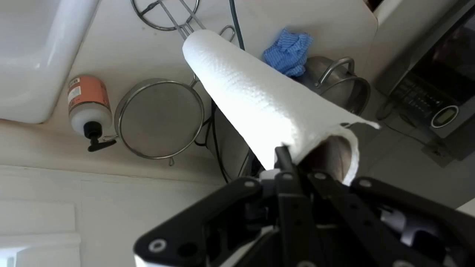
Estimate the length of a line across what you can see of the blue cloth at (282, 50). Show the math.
Physical span: about 9.9 cm
Edges: (269, 47), (306, 57)
Span in pixels = sqrt((306 - 269)^2 + (57 - 47)^2) = 38 px
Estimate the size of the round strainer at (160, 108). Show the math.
Physical span: about 19.3 cm
Edges: (147, 158), (169, 80)
Span in pixels = sqrt((169 - 147)^2 + (158 - 80)^2) = 81 px
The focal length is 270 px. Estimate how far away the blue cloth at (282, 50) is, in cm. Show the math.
Depth = focal length * physical span / span in pixels = 270 * 9.9 / 38 = 70.3 cm
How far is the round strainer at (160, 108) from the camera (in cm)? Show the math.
Depth = focal length * physical span / span in pixels = 270 * 19.3 / 81 = 64.3 cm
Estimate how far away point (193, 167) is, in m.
0.769
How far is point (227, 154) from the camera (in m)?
0.687
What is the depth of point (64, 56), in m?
0.482
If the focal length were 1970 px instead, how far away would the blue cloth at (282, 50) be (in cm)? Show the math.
Depth = focal length * physical span / span in pixels = 1970 * 9.9 / 38 = 513.2 cm
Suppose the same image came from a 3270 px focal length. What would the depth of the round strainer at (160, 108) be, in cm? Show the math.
Depth = focal length * physical span / span in pixels = 3270 * 19.3 / 81 = 779.1 cm
